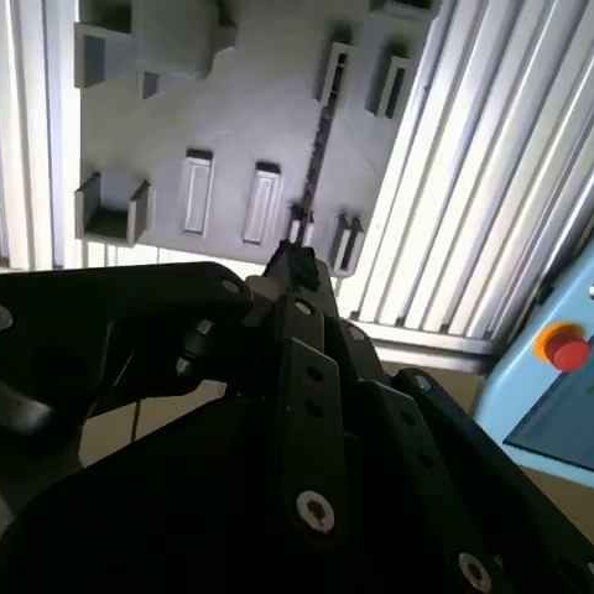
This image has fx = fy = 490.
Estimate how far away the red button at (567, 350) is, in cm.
34.7
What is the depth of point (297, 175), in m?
0.34
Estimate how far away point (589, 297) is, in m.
0.36
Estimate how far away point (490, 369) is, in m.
0.44
